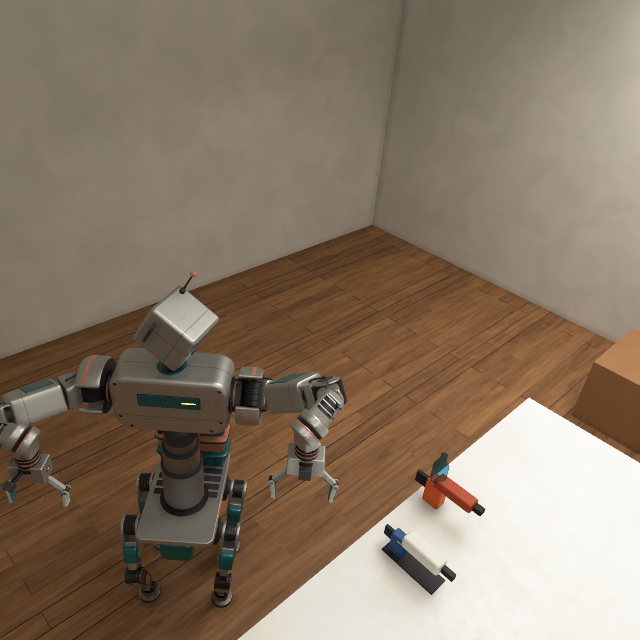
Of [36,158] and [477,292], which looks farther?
[477,292]

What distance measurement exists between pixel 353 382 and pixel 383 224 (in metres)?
2.50

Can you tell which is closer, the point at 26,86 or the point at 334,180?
the point at 26,86

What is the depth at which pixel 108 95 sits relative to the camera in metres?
3.60

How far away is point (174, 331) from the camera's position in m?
1.79

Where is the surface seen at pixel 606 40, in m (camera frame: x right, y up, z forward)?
(1.937, 1.890, 3.971)

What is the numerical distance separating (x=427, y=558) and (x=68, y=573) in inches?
70.27

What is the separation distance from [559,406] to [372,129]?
3.00m

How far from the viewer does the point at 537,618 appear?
1.81 m

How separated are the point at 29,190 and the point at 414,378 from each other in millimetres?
2734

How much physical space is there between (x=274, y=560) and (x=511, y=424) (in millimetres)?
1302

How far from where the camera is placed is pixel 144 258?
4.33 m

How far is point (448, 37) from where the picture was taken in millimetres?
4795

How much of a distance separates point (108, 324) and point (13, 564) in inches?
76.54

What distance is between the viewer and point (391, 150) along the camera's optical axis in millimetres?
5615

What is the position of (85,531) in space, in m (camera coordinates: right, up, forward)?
(-1.152, -1.039, 2.886)

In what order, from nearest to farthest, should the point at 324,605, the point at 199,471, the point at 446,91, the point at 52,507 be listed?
the point at 324,605, the point at 199,471, the point at 52,507, the point at 446,91

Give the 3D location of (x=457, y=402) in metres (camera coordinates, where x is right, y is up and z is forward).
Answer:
(0.915, -0.549, 3.906)

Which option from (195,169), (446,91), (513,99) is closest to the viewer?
(195,169)

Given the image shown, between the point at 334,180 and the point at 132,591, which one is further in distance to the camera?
the point at 334,180

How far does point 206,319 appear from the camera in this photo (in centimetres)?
187.7

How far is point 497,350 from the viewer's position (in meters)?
4.44

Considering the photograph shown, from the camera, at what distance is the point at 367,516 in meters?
3.09
